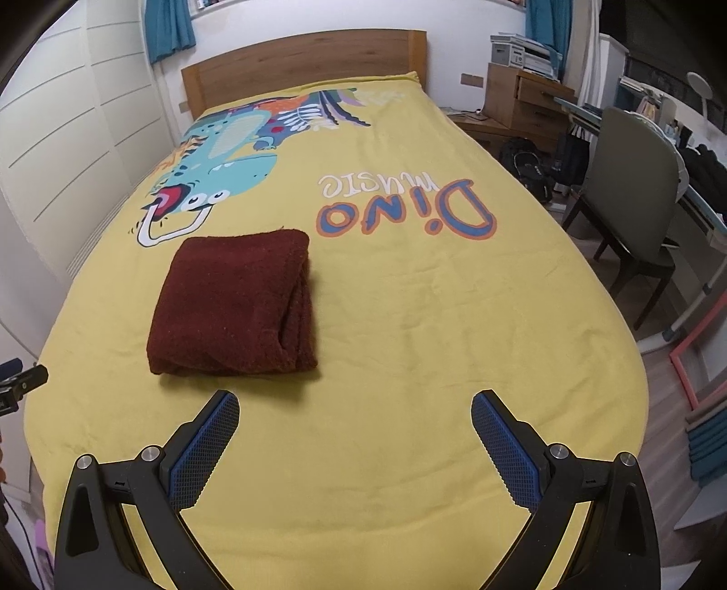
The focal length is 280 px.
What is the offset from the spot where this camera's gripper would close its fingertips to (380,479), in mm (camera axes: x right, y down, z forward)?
(23, 151, 139)

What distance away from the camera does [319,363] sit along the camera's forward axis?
0.357m

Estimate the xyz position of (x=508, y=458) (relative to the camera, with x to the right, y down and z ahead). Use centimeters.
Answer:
(4.8, 4.9, 7.2)

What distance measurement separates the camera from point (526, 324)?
36.3cm

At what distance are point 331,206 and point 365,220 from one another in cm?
9.3

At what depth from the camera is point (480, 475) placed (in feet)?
0.836

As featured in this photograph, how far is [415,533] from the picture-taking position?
0.736 ft

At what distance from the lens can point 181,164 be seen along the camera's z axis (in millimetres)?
884

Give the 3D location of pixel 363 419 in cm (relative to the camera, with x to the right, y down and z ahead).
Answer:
(0.5, 12.8, 31.0)

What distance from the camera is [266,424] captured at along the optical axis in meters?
0.312

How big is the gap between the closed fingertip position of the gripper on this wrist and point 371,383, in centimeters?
21.4

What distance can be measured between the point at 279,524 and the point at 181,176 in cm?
107.2

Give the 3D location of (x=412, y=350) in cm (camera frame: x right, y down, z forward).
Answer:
(6.9, 5.3, 35.7)

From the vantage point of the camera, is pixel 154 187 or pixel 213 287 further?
pixel 154 187

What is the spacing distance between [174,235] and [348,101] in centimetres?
108.7

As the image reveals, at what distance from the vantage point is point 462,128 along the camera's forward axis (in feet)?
4.382

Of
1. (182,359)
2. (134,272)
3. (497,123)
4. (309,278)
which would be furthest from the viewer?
(497,123)

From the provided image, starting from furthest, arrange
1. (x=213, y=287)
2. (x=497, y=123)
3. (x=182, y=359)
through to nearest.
(x=497, y=123) > (x=213, y=287) > (x=182, y=359)

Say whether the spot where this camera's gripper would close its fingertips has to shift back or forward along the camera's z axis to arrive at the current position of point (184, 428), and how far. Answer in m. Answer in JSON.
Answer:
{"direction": "back", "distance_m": 0.054}

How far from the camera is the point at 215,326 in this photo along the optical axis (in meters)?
0.313

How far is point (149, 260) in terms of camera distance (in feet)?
1.708

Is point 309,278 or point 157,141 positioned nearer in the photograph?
point 309,278

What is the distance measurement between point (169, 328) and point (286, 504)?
0.266m

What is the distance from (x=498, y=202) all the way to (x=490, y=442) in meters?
0.622

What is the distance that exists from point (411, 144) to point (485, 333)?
0.711 meters

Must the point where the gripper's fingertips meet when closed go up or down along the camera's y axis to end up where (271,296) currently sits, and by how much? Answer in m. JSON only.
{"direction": "up", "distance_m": 0.051}

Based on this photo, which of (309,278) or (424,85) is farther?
(424,85)
